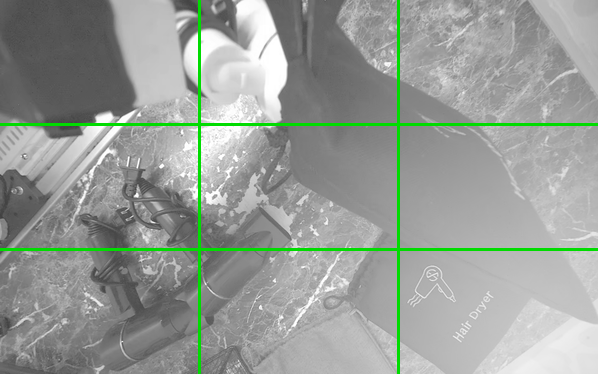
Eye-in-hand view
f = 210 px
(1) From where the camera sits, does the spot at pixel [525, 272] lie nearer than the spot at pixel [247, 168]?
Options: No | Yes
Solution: Yes
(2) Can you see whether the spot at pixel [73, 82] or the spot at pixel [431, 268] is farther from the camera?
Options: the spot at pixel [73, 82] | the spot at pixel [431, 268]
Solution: the spot at pixel [431, 268]
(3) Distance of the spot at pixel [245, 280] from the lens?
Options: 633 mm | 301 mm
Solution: 301 mm
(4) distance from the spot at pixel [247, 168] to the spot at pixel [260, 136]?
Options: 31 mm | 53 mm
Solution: 53 mm
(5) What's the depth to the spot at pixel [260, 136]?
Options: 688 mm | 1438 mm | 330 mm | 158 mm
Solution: 330 mm
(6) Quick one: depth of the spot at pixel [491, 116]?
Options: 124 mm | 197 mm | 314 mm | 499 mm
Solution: 314 mm
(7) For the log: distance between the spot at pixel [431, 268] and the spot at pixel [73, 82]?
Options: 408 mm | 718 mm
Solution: 408 mm
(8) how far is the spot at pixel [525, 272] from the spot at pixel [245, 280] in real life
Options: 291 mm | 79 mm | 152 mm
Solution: 291 mm
